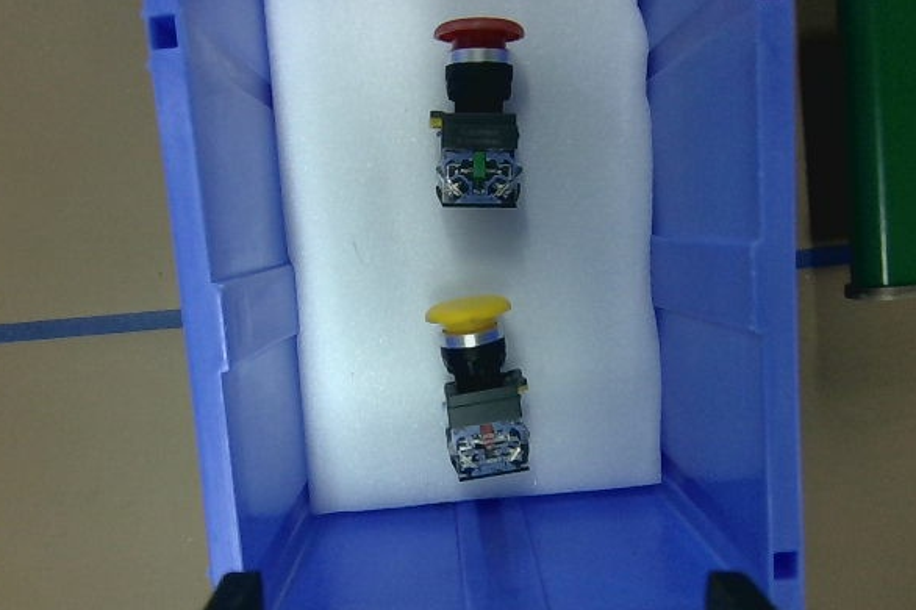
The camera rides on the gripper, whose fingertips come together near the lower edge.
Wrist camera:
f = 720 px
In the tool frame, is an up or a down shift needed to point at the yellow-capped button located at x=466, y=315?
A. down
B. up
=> B.
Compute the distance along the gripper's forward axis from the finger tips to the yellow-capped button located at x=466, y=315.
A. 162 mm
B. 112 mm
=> A.
